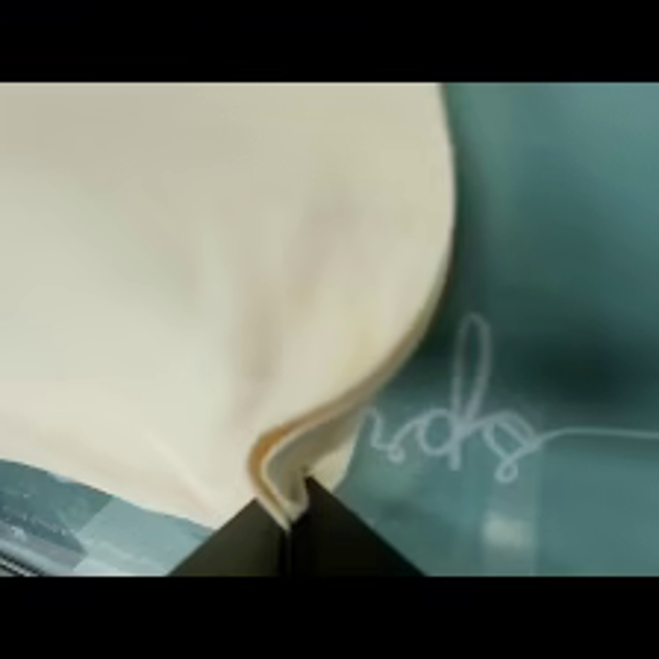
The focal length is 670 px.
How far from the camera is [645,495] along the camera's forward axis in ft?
0.494

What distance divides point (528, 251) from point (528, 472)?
0.062 meters

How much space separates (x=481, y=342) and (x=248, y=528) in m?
0.067

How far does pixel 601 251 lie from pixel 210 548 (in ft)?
0.317

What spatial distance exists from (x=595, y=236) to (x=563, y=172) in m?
0.013

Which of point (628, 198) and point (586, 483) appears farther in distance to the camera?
point (586, 483)

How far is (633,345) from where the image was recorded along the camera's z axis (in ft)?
0.424

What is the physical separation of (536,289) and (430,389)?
0.042 meters

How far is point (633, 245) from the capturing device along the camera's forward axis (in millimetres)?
118

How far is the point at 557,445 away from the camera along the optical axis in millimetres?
156

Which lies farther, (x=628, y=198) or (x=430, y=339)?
(x=430, y=339)

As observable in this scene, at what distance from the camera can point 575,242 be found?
12.3 centimetres

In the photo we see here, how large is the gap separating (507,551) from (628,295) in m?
0.094

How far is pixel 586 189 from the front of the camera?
11.6cm

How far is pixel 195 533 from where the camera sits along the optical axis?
0.286m

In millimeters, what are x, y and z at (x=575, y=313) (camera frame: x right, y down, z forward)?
(57, -10, 132)

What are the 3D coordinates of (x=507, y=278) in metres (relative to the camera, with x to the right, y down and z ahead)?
(0.044, -0.018, 0.135)

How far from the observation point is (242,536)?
0.149m

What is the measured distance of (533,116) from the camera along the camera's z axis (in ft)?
0.373

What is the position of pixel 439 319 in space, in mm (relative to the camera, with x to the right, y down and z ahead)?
(34, -11, 151)
